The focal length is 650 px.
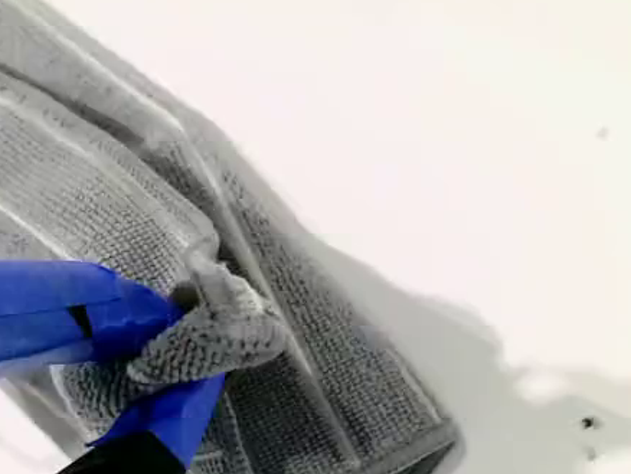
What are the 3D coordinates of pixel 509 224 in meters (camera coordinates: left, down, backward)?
(-0.051, -0.003, -0.176)

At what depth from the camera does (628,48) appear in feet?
0.521

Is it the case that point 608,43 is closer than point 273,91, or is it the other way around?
point 608,43

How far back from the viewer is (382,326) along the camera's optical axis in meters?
0.195

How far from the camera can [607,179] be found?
0.166 meters

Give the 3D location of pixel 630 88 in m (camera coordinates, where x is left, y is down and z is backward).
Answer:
(-0.073, -0.034, -0.160)

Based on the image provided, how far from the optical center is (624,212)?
166 mm

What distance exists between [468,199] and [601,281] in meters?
0.039

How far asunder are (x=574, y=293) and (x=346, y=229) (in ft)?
0.206

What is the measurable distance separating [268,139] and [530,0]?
0.078 metres

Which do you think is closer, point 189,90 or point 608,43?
point 608,43

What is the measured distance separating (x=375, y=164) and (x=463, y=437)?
0.084 meters

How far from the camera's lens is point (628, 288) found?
168 mm

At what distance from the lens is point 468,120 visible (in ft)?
0.573

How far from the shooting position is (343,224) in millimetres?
193

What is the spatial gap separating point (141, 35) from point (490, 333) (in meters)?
0.141

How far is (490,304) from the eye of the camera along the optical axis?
0.182m

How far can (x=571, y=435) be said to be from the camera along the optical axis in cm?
18.0

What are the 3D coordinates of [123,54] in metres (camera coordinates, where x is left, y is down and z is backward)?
(0.063, -0.059, -0.212)

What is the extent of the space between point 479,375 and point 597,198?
0.187 feet
